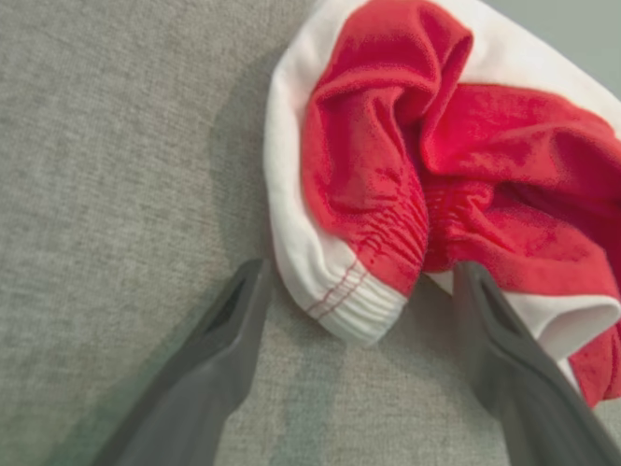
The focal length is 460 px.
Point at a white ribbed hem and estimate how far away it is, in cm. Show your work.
Pixel: (347, 307)
Edges: (339, 288), (385, 331)
Size in pixels = √((385 - 339)² + (331 - 288)²) = 63 px
Real size ≈ 1.5 cm
Depth = focal length · real size / size in pixels = 460 · 1.5 / 63 = 11.0 cm
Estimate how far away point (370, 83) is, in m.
0.098
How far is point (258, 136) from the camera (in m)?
0.125
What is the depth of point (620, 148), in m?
0.119
